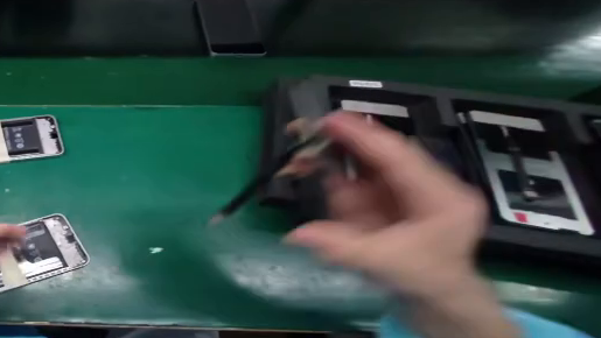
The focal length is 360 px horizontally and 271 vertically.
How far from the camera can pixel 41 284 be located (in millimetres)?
284

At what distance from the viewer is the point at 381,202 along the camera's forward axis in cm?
27.8

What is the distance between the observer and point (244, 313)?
15.39 inches

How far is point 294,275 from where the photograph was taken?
1.416 ft

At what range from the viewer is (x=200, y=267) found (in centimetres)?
38.4

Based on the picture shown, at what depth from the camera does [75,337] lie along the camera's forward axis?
496 millimetres

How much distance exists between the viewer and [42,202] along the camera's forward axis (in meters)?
0.328

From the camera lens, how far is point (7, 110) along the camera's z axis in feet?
1.186

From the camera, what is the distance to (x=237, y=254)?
406 mm

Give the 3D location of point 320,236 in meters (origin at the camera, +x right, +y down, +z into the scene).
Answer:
(0.011, 0.046, 0.231)
